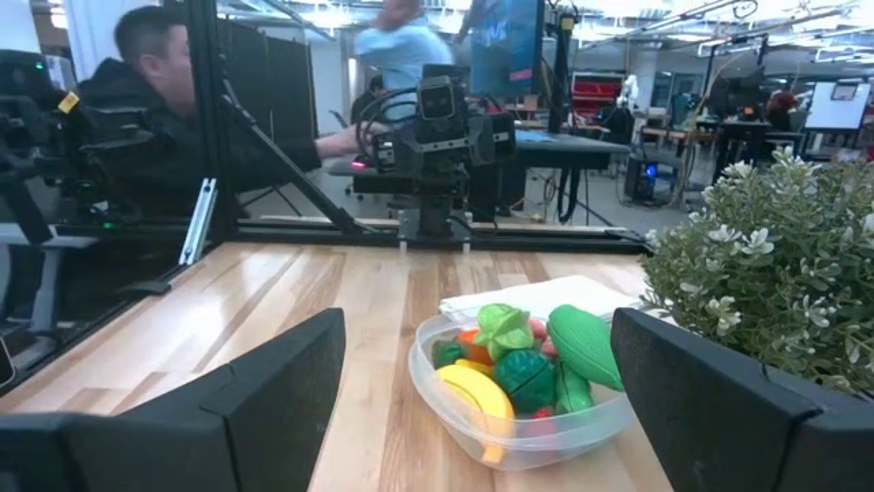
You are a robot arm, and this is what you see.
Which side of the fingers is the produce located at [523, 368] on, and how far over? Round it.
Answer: It's 6 centimetres right.
